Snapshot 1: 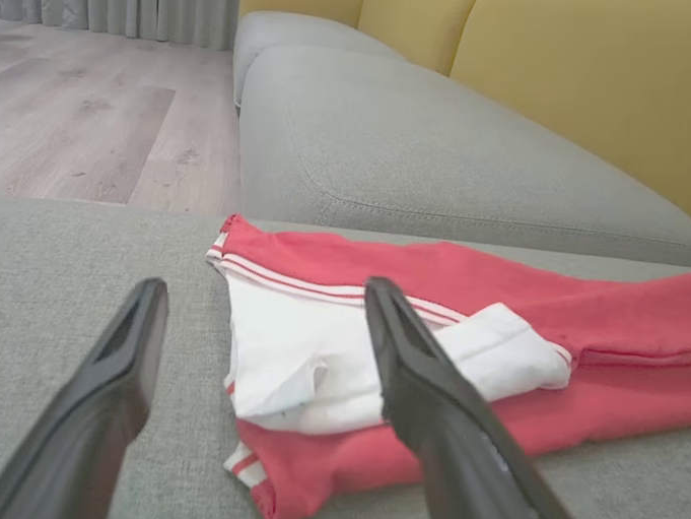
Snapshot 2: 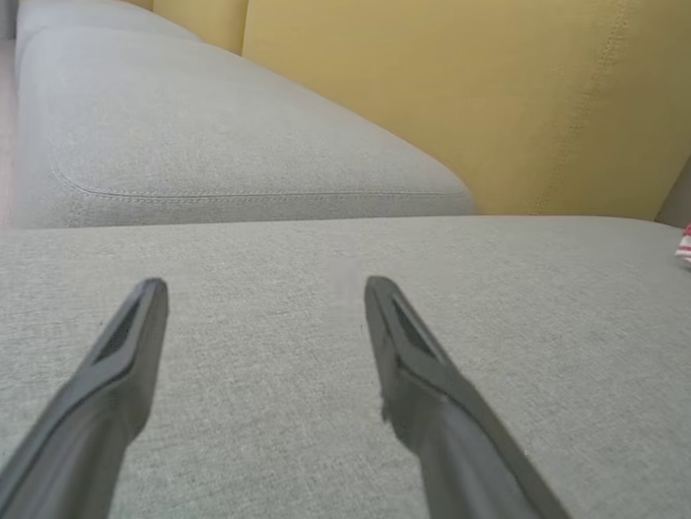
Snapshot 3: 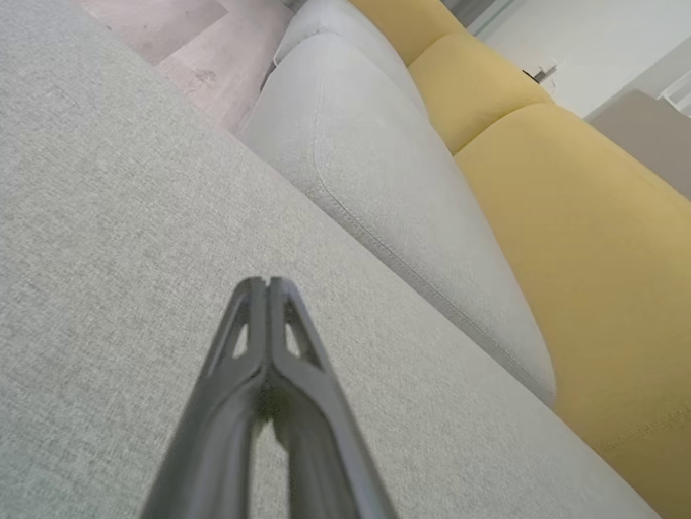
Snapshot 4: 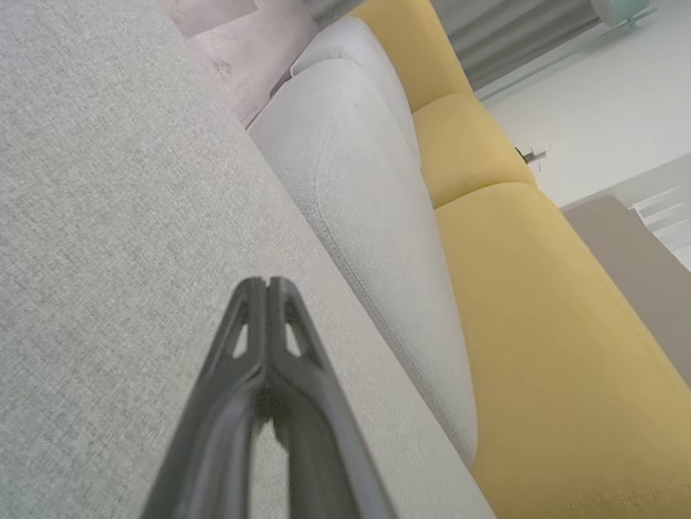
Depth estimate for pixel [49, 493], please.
Around 5.0 inches
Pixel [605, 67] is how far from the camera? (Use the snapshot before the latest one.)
Around 78.8 inches
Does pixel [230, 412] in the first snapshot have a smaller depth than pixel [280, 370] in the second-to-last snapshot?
No
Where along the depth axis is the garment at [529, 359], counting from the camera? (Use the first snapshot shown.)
Around 8.2 inches
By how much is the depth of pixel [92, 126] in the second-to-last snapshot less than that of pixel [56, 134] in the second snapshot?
11.0 inches
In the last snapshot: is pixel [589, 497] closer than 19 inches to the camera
No
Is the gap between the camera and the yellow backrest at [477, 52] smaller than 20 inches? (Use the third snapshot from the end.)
No
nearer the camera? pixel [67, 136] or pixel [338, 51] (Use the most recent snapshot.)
Pixel [67, 136]
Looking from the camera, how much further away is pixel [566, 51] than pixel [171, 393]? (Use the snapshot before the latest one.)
Around 83.3 inches
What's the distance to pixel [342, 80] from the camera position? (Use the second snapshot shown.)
Around 40.8 inches
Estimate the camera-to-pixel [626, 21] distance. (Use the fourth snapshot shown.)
Around 117.0 inches
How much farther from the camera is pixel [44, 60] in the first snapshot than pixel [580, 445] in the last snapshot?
51.6 inches
